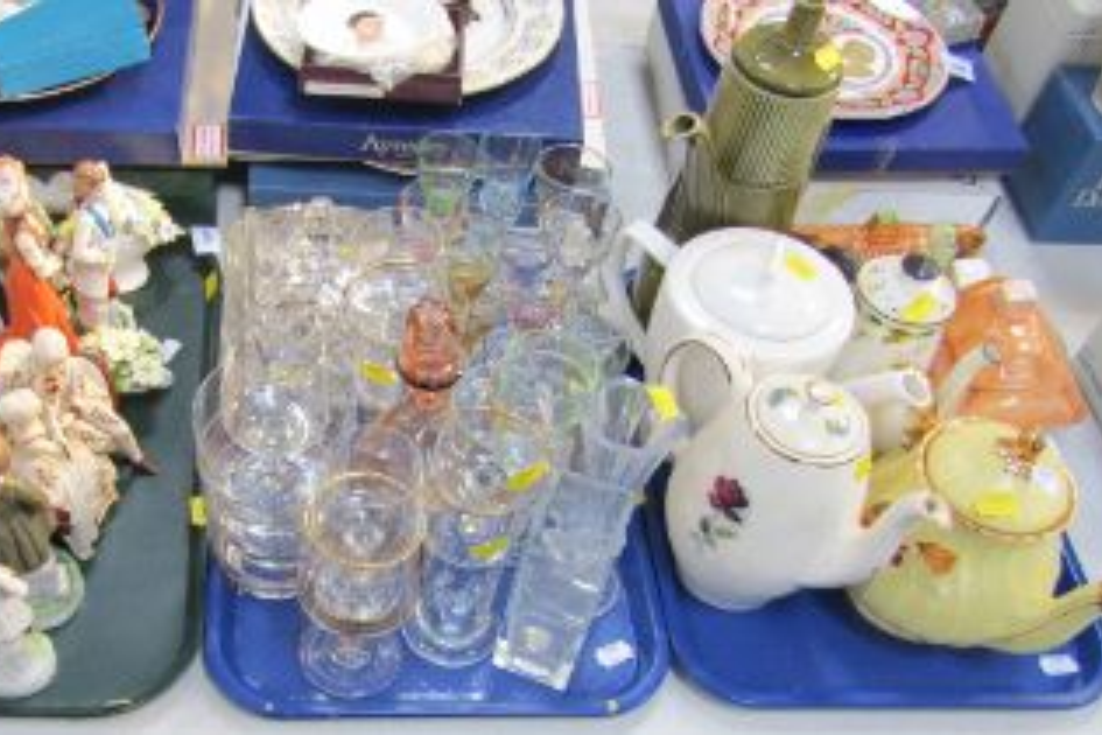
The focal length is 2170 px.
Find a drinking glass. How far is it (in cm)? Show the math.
Position in the image: (474, 530)
Edge pixels: (442, 663), (502, 411)
Size in pixels = sqrt((502 - 442)^2 + (663 - 411)^2) = 259 px
Physical size: about 17.8 cm
Depth = focal length * physical size / size in pixels = 2170 * 17.8 / 259 = 149.1 cm
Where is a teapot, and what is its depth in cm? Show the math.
Position in the image: (984, 544)
Edge pixels: (921, 442), (1047, 649)
Size in pixels = sqrt((1047 - 921)^2 + (649 - 442)^2) = 242 px
Physical size: about 16.3 cm
Depth = focal length * physical size / size in pixels = 2170 * 16.3 / 242 = 146.2 cm
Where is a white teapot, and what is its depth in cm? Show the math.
Position in the image: (781, 488)
Edge pixels: (690, 589), (904, 372)
Size in pixels = sqrt((904 - 690)^2 + (589 - 372)^2) = 305 px
Physical size: about 20.3 cm
Depth = focal length * physical size / size in pixels = 2170 * 20.3 / 305 = 144.4 cm
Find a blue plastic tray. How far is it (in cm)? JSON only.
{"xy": [862, 656], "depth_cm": 152.8}
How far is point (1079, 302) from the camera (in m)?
1.794
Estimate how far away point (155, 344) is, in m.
1.644
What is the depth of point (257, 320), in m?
1.584
